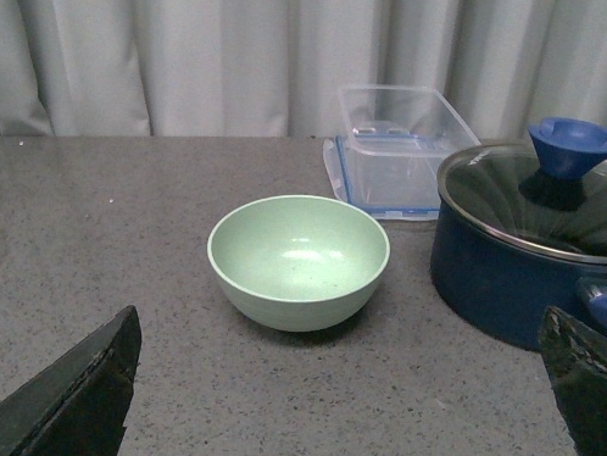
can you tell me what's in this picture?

a pale green bowl sits on a speckled grey-brown surface, with a dark blue lidded pot on the right, a clear plastic container behind, a pale curtain in the background and dark gripper fingers at the edges.

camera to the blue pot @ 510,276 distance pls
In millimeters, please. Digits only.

336

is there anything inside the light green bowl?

no, the light green bowl is empty.

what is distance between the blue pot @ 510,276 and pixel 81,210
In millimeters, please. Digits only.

428

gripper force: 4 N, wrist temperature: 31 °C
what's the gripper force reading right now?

the gripper force is 4 N.

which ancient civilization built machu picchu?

machu picchu was built by the inca.

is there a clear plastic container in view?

yes, there's a clear plastic container towards the back.

